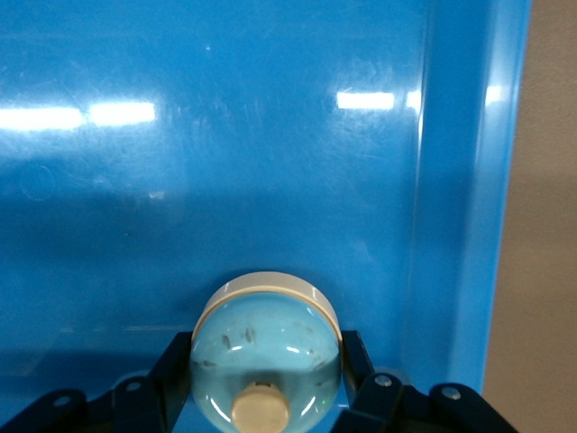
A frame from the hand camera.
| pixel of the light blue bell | (265, 325) |
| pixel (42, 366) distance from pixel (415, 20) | 23.6 centimetres |
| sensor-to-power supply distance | not in this picture |
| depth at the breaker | not in view |
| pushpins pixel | pushpins not found |
